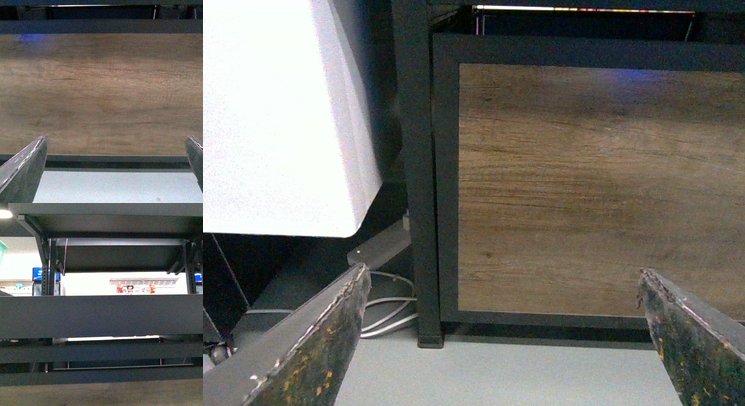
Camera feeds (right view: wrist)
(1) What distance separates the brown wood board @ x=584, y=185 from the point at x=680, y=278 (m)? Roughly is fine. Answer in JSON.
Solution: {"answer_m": 0.24}
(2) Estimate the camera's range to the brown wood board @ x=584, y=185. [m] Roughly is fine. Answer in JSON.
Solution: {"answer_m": 0.44}
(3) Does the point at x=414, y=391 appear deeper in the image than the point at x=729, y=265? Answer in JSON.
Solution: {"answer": true}
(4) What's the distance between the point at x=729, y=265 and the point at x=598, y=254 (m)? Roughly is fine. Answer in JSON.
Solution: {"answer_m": 0.20}
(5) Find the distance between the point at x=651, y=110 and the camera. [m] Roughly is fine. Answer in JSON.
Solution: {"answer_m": 0.38}
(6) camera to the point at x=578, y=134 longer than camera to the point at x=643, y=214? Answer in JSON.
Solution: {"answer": false}
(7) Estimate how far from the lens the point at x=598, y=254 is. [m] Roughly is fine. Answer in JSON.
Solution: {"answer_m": 0.50}
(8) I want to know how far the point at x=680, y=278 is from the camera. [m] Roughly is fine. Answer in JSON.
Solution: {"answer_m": 0.52}
